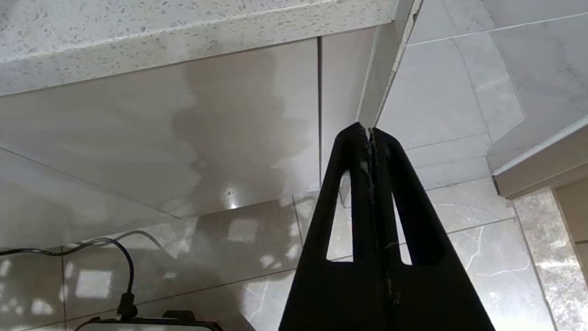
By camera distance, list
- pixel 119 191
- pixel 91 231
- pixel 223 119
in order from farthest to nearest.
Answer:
pixel 91 231
pixel 119 191
pixel 223 119

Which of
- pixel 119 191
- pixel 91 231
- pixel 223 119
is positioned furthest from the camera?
pixel 91 231

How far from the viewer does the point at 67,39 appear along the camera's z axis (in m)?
0.272

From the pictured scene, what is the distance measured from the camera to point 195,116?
496mm

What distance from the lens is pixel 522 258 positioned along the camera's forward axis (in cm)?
103.0

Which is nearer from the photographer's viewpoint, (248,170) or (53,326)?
(248,170)

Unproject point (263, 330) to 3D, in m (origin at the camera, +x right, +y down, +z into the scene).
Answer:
(-0.078, 0.430, 1.076)

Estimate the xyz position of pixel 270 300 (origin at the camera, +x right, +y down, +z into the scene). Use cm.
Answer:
(-6.0, 35.9, 109.0)

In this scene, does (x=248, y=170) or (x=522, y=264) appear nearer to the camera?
(x=248, y=170)

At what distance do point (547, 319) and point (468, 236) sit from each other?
289 mm

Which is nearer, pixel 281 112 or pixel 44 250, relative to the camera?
pixel 281 112

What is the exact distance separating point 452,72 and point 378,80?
0.080 metres

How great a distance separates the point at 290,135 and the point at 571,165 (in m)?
0.594

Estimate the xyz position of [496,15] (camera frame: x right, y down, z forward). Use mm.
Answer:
(174, -129, 332)

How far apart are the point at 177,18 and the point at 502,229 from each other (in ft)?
3.411

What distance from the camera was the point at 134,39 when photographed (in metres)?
0.271

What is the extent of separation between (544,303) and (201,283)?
35.71 inches

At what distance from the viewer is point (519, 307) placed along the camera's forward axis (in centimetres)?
101.0

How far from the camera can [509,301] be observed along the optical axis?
3.323 feet

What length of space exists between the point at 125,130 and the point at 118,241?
75.9 centimetres

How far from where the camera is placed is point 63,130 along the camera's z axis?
46.4 centimetres

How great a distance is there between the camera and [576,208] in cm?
99.6

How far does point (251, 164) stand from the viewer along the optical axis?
0.749 m
